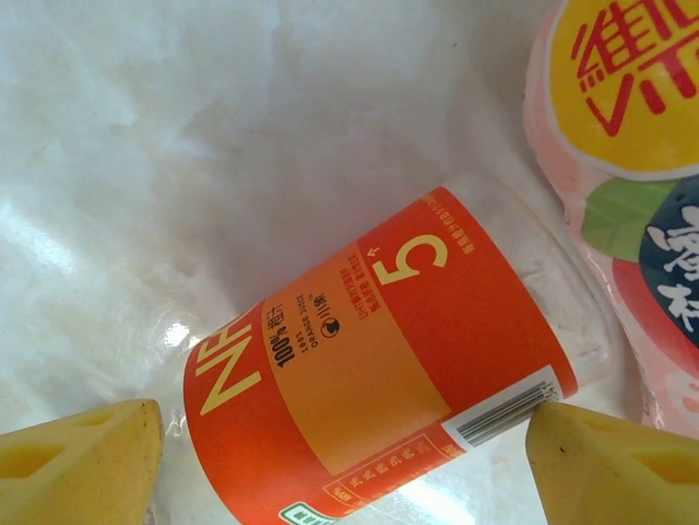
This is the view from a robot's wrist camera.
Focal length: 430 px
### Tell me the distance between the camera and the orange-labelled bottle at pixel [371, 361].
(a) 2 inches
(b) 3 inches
(b)

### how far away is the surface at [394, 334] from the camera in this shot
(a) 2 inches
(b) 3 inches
(b)

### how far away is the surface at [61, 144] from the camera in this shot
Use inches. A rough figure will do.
5 inches.

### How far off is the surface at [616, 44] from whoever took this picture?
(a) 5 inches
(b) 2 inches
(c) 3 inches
(c)

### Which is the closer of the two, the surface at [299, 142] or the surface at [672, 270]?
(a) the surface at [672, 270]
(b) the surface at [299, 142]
(a)

